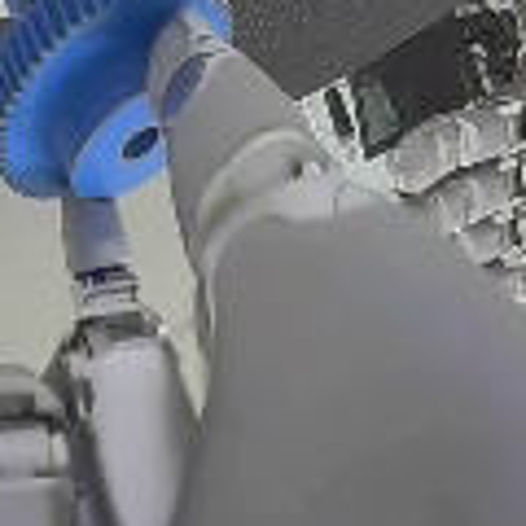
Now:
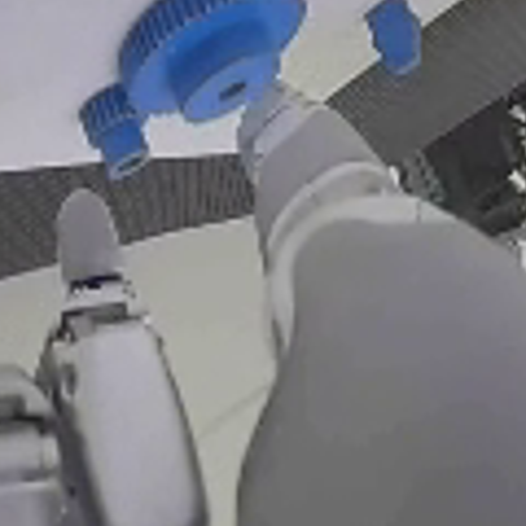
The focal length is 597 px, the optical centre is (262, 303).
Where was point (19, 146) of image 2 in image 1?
out of view
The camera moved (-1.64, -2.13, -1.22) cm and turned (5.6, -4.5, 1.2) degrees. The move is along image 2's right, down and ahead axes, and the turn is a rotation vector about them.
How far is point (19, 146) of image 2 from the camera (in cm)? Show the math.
Match in image 1: out of view, so can't triangulate
Estimated depth: about 20.3 cm
